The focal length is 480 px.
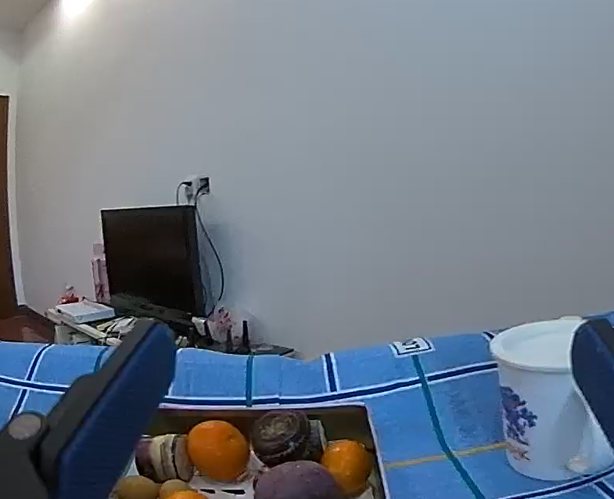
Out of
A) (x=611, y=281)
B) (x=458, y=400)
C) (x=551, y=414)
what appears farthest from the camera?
(x=611, y=281)

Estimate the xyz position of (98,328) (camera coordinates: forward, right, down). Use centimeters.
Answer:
(209.4, -98.0, 38.7)

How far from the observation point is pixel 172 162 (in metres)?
2.122

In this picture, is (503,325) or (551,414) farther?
(503,325)

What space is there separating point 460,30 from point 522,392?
117.5 centimetres

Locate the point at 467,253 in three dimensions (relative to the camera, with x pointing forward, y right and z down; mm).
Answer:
(1260, 434, 15)

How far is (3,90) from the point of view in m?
3.829

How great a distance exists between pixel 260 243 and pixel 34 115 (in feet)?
9.712

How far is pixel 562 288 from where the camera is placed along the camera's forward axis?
1.091 meters

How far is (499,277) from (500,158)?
0.317 meters

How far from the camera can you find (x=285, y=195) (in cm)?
167.6

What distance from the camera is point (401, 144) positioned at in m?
1.355

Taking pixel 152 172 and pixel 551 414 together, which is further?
pixel 152 172

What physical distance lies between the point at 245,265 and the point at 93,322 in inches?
36.83

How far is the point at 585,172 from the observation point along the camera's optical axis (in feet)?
3.328

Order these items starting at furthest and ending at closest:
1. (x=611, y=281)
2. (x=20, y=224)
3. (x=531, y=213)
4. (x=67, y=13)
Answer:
(x=20, y=224), (x=67, y=13), (x=531, y=213), (x=611, y=281)

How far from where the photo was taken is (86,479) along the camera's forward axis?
0.075m

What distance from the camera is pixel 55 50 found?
317.2 centimetres

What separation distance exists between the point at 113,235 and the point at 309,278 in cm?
117.9

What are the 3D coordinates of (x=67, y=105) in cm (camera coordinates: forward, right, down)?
(296.4, -170.9, -94.1)

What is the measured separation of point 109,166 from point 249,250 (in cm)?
125.7

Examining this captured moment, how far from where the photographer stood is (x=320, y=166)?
5.113 ft

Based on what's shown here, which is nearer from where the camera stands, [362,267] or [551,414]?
[551,414]
